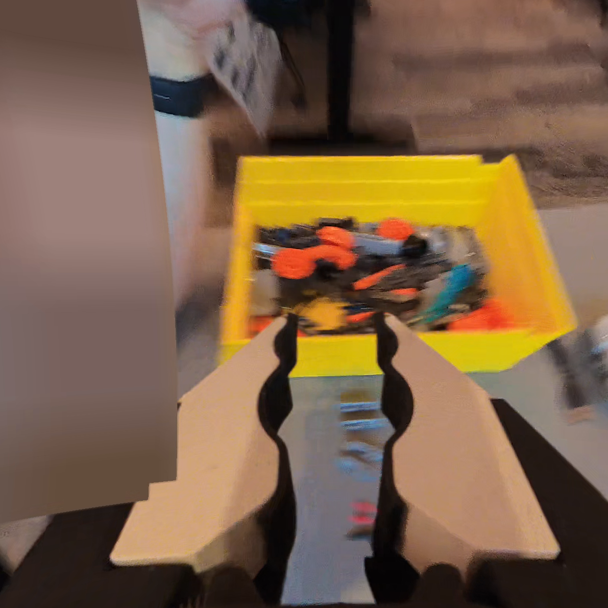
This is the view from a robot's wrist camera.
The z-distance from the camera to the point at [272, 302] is 44 cm.
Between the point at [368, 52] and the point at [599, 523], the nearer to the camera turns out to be the point at [599, 523].
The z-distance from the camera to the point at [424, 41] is 214 cm.
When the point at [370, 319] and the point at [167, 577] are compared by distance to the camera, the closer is the point at [167, 577].
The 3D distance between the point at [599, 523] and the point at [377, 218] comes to 46 cm.
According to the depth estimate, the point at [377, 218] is 50 cm from the camera.
